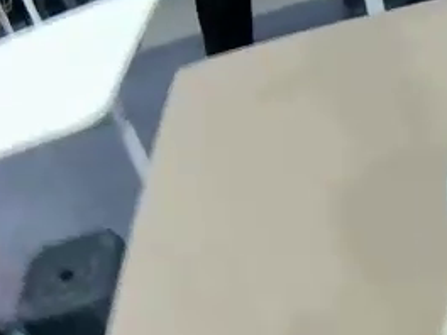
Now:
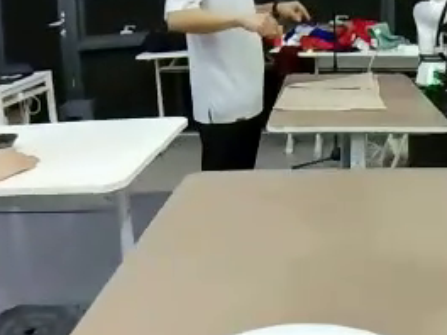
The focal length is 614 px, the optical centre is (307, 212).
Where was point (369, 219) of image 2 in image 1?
[424, 95]
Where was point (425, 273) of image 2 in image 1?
out of view
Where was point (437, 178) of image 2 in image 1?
out of view
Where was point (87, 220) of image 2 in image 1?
hidden
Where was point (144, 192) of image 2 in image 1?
[144, 47]
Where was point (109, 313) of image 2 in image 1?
out of view
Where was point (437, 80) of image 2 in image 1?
out of view
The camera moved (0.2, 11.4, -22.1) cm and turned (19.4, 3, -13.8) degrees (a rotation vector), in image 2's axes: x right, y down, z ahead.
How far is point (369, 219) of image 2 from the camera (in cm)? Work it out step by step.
Same point in image 1: (424, 95)
Lens distortion: small
Without the rotation = (424, 95) rotated by (-19.4, -3, 13.8) degrees = (390, 330)
Shift in y = 330 - 219 = 111 px
Pixels from centre = 330 - 212 = 118 px
Depth = (focal length * move down - pixels from centre * move ahead) / shift = (614 * 11.4 - 118 * (-22.1)) / 111 = (6999.6 - (-2607.8)) / 111 = 9607.4 / 111 = 86.6 cm
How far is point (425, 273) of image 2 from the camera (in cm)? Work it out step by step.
Same point in image 1: out of view, so can't triangulate
Depth: about 70.7 cm
